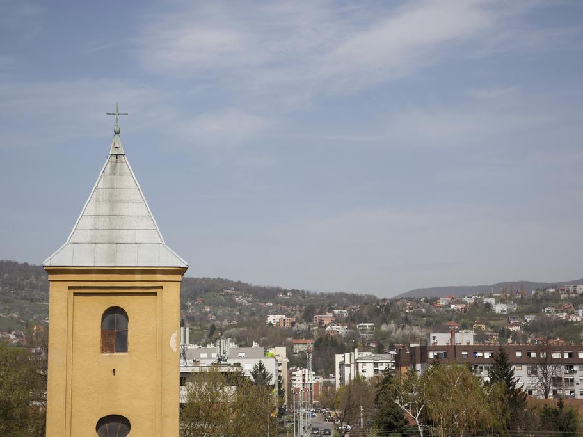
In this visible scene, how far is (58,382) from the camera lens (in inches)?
727

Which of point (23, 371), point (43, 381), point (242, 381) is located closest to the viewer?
point (23, 371)

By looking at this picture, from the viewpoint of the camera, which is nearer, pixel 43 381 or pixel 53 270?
pixel 53 270

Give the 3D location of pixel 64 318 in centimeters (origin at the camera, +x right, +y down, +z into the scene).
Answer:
(-468, 207, 1874)

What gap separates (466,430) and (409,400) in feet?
17.7

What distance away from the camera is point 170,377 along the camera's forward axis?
18.7m

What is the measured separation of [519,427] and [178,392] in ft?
209

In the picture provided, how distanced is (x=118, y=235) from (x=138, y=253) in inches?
22.8

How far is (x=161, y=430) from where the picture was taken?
60.6ft

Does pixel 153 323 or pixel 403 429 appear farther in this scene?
pixel 403 429

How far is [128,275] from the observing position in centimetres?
1896

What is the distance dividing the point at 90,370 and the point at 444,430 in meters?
55.4

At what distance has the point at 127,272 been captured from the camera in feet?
62.2

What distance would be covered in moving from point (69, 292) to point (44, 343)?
2117 inches

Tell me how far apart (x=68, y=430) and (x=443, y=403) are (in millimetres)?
54580

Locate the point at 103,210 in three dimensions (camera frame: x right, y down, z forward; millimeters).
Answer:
(-3990, -163, 19316)

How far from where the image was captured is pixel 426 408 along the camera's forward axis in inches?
2880

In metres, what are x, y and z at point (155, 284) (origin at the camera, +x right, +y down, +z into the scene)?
(-2.85, 1.38, 19.01)

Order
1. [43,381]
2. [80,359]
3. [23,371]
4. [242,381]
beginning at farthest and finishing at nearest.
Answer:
[242,381], [43,381], [23,371], [80,359]

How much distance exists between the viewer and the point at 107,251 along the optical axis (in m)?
19.1

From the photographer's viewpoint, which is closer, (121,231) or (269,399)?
(121,231)

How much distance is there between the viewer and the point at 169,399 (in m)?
18.6

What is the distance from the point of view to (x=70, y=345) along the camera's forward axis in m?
18.7
